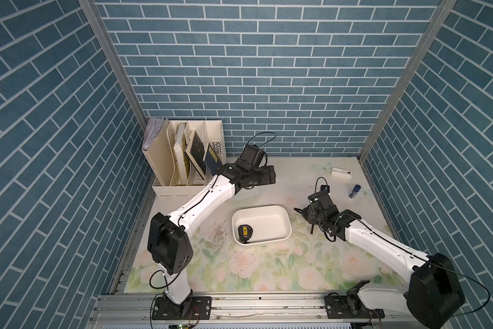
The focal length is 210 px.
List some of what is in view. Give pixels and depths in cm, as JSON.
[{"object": "black yellow tape measure", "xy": [245, 231], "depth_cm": 90.5}, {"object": "dark blue booklet", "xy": [212, 161], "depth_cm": 106.9}, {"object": "cream file organizer rack", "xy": [182, 158], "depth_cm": 93.4}, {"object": "white oval storage box", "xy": [269, 224], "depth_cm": 96.2}, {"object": "white book", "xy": [180, 149], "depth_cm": 89.9}, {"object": "aluminium rail frame", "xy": [272, 320], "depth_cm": 73.4}]
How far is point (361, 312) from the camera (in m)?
0.681
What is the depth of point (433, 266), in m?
0.458
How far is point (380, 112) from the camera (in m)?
1.053
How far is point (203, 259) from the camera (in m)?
0.868
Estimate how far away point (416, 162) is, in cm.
86.0
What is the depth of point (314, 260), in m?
0.865
